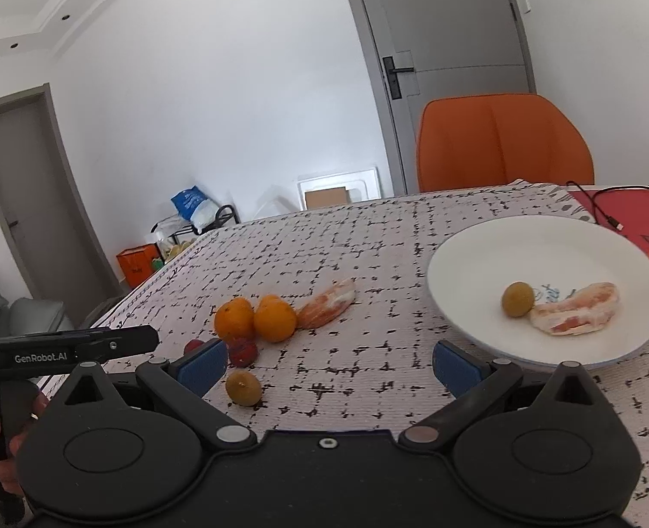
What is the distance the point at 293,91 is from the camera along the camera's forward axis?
157.6 centimetres

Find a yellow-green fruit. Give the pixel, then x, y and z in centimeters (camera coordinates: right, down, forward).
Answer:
(518, 298), at (14.2, 2.5, 20.4)

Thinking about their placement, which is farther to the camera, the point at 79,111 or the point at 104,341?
the point at 79,111

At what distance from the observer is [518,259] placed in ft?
0.863

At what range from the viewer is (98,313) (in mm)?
2218

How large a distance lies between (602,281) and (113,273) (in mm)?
3052

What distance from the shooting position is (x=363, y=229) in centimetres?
43.9

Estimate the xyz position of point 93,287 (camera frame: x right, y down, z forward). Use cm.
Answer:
(-201.2, 20.5, 226.1)

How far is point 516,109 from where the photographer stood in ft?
2.102

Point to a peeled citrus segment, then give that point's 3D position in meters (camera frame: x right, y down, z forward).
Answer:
(327, 303), at (0.003, 0.035, 0.280)

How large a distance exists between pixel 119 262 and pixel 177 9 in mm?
2036

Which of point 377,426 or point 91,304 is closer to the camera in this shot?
point 377,426

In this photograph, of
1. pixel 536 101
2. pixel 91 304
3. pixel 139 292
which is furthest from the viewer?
pixel 91 304

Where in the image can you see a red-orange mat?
(611, 209)

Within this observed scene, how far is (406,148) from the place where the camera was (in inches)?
62.19

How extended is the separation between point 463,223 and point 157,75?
2.166 m

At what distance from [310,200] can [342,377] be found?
5.439 feet

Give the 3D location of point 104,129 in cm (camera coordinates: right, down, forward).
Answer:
(-170.3, -103.6, 189.8)

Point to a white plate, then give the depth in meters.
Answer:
[482,256], 0.272 meters

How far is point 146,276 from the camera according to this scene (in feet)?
7.505

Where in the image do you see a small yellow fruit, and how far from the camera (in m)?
(243,387), 0.207 m

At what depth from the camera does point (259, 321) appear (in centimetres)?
26.6
